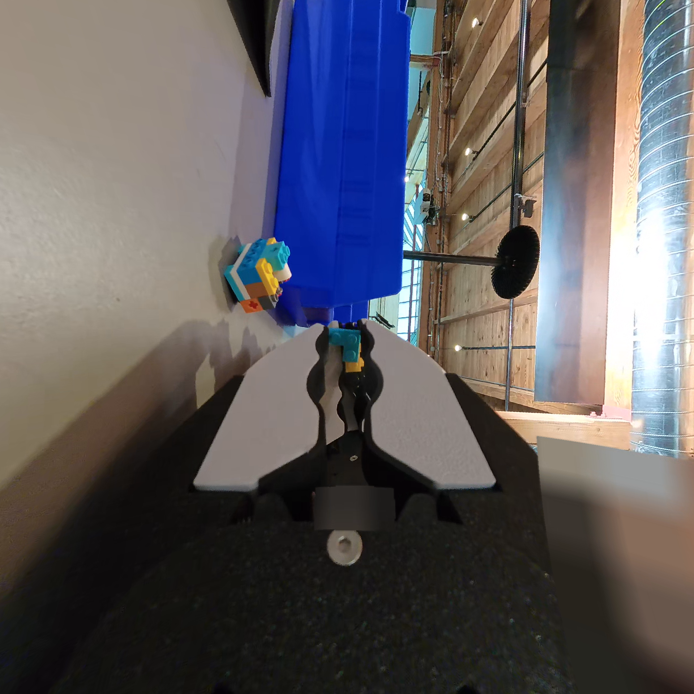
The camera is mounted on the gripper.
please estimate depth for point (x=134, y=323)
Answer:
7.8 cm.
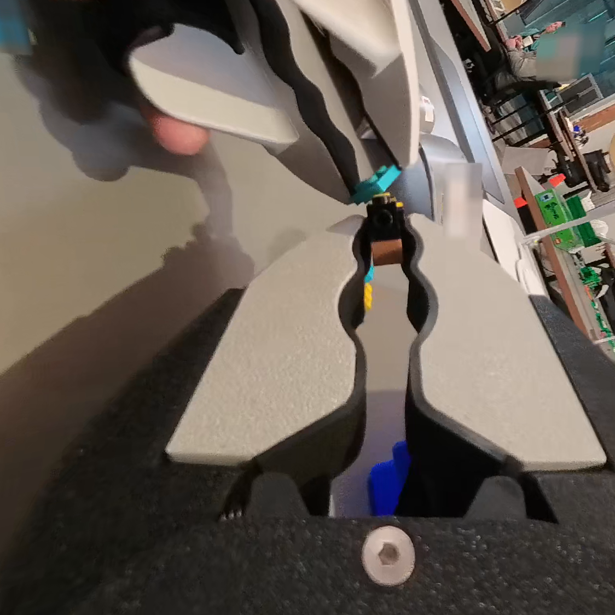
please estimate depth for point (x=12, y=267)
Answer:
12.5 cm.
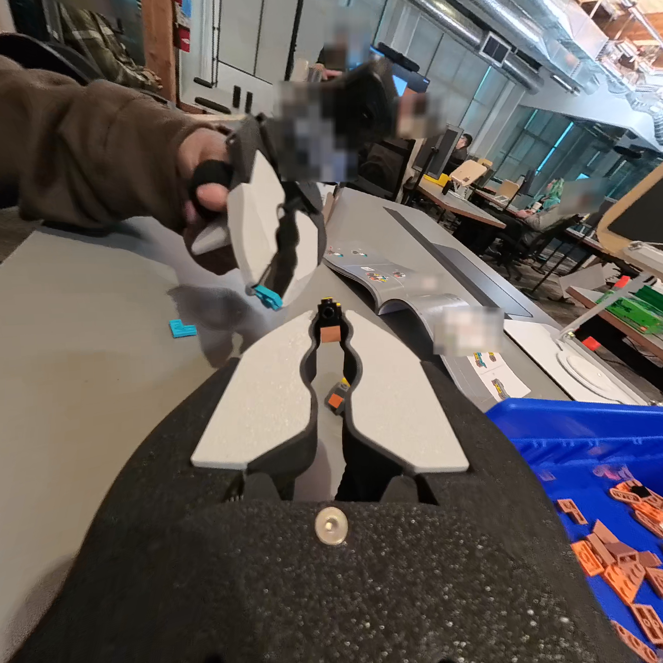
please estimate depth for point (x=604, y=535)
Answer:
20.2 cm.
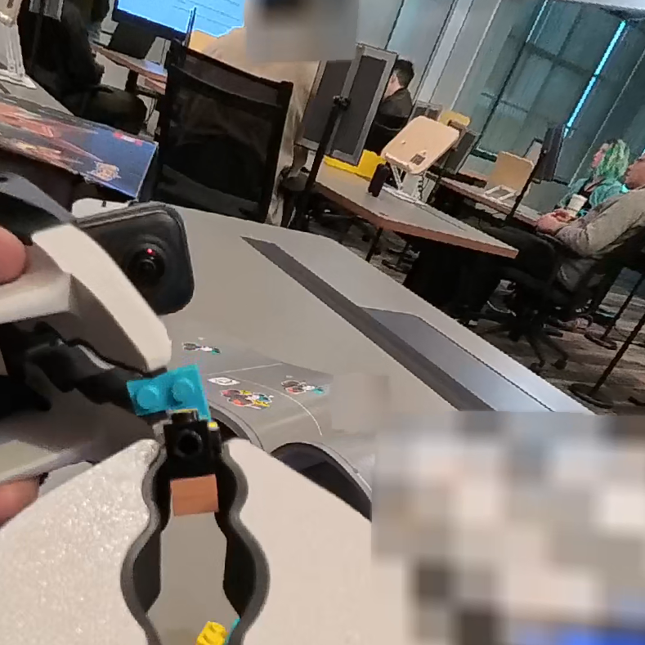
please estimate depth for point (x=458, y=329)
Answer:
79.0 cm.
